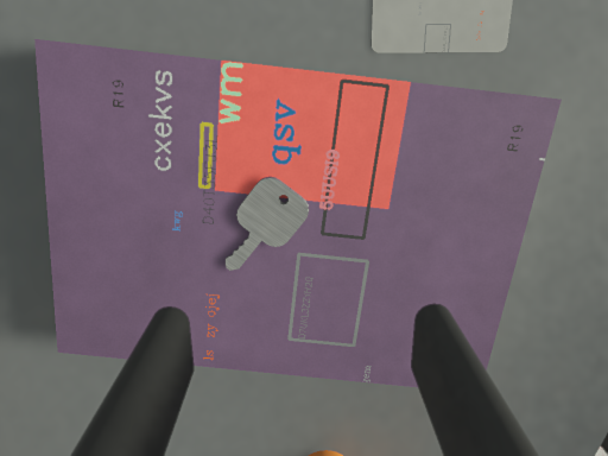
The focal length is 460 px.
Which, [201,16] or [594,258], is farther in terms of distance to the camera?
[594,258]

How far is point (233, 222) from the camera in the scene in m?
0.19

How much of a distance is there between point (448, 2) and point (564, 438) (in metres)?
0.23

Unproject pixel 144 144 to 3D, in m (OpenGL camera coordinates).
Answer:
(-0.061, 0.032, -0.176)

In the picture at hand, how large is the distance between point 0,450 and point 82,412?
0.182 feet

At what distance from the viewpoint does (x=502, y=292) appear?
0.20 metres

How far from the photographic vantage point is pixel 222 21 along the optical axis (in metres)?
0.18

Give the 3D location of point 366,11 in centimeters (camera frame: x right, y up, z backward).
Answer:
(2.4, 8.5, -18.1)

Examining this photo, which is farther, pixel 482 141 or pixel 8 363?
pixel 8 363

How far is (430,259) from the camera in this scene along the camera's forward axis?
0.19 meters

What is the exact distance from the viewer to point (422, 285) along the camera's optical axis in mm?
194

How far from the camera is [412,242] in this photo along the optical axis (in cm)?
18.8

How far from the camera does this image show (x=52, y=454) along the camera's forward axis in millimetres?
253

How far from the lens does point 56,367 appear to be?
235 millimetres

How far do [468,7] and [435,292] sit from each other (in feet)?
0.38

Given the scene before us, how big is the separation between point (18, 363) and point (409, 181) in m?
0.21

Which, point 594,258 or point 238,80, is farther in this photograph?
point 594,258
